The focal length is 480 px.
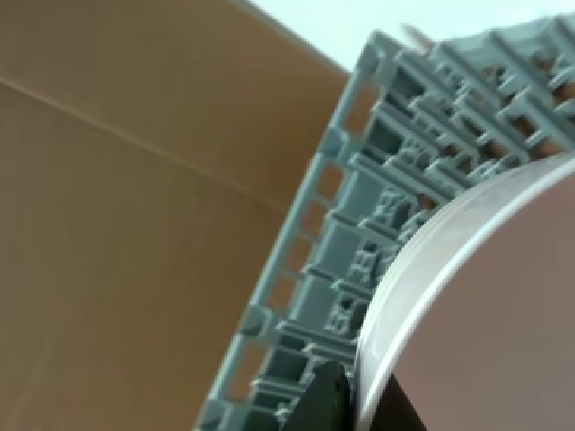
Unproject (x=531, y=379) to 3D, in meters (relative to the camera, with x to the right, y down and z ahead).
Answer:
(0.071, 0.048, 0.130)

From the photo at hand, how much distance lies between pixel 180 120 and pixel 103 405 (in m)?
0.36

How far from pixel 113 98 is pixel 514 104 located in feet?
1.42

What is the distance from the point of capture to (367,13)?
49.9cm

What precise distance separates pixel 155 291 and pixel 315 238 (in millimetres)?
254

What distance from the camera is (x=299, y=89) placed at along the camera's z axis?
2.170 feet

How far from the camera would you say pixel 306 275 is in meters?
0.47

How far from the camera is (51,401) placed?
593 millimetres

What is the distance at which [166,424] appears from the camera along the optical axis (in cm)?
65.1

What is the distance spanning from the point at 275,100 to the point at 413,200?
0.928 feet

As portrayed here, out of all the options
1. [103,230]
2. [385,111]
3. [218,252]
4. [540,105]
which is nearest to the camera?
[540,105]

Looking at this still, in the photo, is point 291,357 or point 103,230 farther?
point 103,230

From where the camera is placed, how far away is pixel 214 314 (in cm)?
65.5

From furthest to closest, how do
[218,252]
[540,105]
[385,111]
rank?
[218,252], [385,111], [540,105]

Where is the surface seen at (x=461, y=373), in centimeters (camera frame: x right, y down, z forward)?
(4.8, 4.4, 12.6)

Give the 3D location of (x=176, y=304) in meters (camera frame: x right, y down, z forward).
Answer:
(-0.140, 0.114, 0.634)

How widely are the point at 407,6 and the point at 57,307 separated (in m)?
0.50

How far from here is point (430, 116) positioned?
410 millimetres

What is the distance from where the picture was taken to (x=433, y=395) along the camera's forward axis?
125 mm

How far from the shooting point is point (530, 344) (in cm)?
12.6

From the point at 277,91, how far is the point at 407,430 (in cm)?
61.8

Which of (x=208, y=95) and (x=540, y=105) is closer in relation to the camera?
(x=540, y=105)
